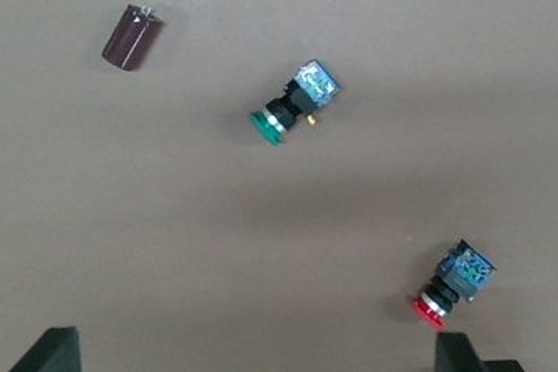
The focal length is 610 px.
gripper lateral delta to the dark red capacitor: 12.6 cm left.
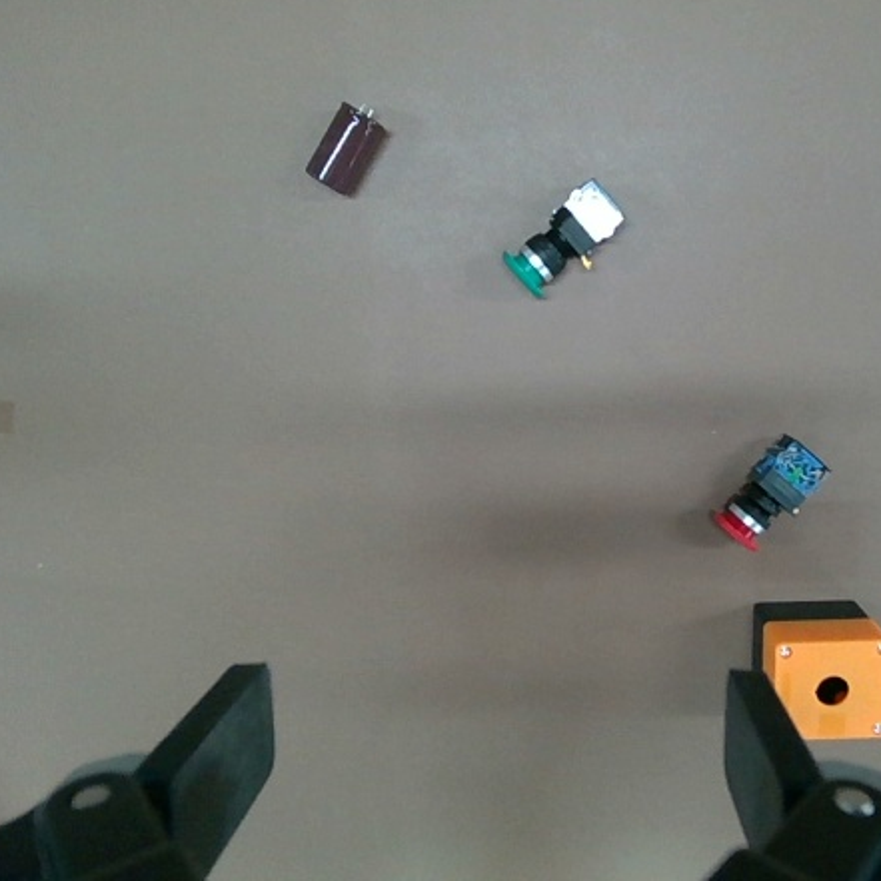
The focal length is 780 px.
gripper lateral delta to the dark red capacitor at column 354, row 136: 11.4 cm left.
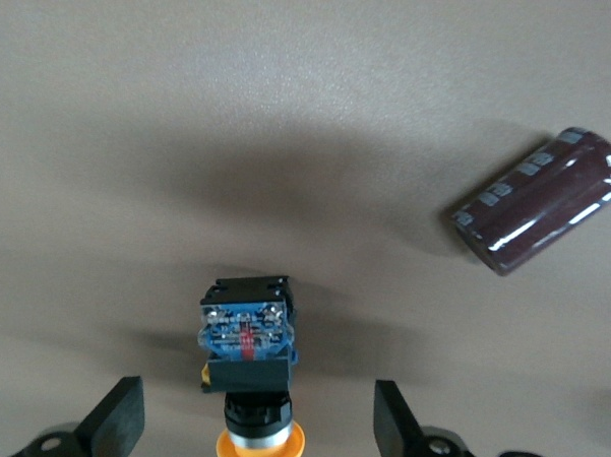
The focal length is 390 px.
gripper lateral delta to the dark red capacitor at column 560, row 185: 10.3 cm right.
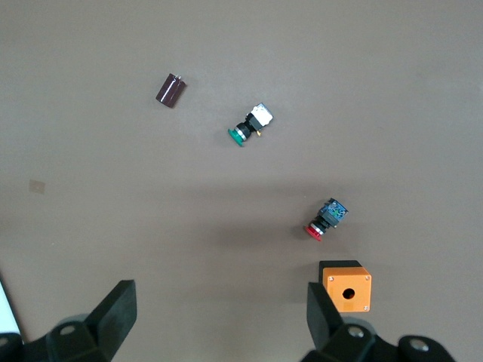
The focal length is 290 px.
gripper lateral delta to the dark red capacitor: 10.5 cm left.
